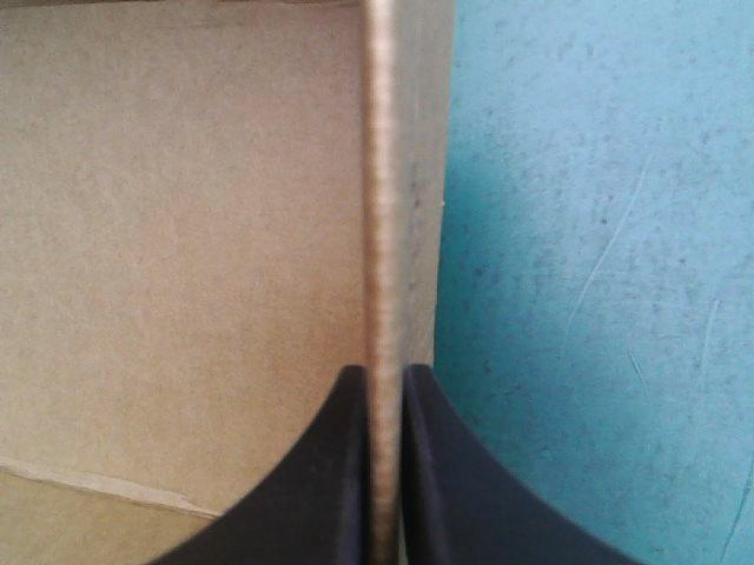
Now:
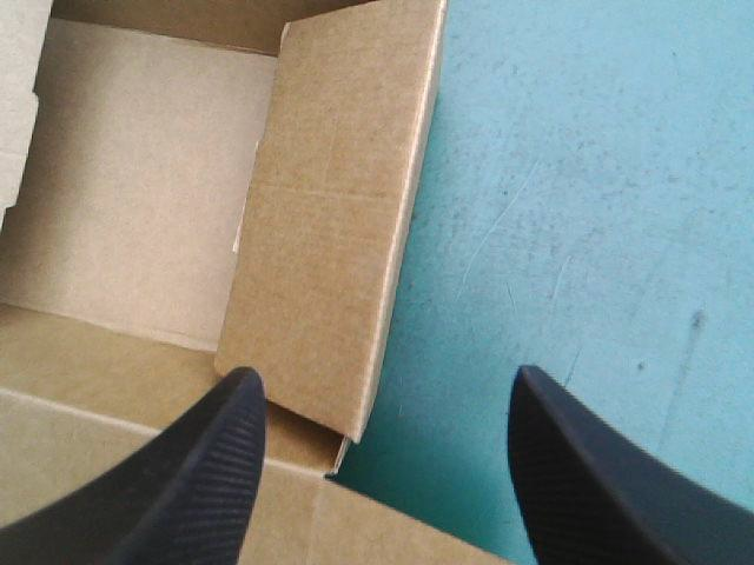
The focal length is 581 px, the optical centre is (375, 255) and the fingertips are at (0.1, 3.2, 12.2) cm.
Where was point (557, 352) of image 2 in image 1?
[722, 450]
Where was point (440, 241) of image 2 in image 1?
[519, 302]
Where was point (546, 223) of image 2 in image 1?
[672, 256]
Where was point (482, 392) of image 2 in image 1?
[616, 519]
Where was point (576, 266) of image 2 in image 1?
[731, 316]
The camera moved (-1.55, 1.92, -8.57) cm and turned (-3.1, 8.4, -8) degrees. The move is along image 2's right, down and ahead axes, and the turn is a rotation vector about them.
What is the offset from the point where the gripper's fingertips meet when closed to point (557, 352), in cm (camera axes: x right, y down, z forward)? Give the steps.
In image 1: (722, 450)
Lens distortion: small
With the camera's turn undone = (722, 450) rotated by (3.1, -8.4, 8) degrees = (585, 440)
Parallax in y = 440 - 352 = 88 px
Pixels from centre = 440 - 255 = 185 px
Depth = (focal length · move down - pixels from centre · move ahead) / parallax = (581 · 1.92 - 185 · (-8.57)) / 88 = (1115.52 - (-1585.45)) / 88 = 2700.97 / 88 = 30.7 cm
Right of the camera = (x - centre x) · depth / focal length = (557 - 375) · 30.7 / 581 = 9.6 cm
Down from the camera = (y - centre y) · depth / focal length = (352 - 255) · 30.7 / 581 = 5.1 cm
Offset = (right, down, depth) - fingertips = (9.6, 5.1, 30.7) - (0.1, 3.2, 12.2) = (9.5, 1.9, 18.5) cm
If I closed now, would that point be between the fingertips? no
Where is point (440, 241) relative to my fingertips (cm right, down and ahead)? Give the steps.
In image 1: (519, 302)
Lens distortion: small
With the camera's turn undone = (519, 302) rotated by (3.1, -8.4, 8) degrees = (426, 283)
Parallax in y = 283 - 241 = 42 px
Pixels from centre = 283 - 255 = 28 px
Depth = (focal length · move down - pixels from centre · move ahead) / parallax = (581 · 1.92 - 28 · (-8.57)) / 42 = (1115.52 - (-239.96)) / 42 = 1355.48 / 42 = 32.3 cm
Right of the camera = (x - centre x) · depth / focal length = (440 - 375) · 32.3 / 581 = 3.6 cm
Down from the camera = (y - centre y) · depth / focal length = (241 - 255) · 32.3 / 581 = -0.8 cm
Offset = (right, down, depth) - fingertips = (3.6, -0.8, 32.3) - (0.1, 3.2, 12.2) = (3.5, -4.0, 20.1) cm
If I closed now, would that point be between the fingertips? no
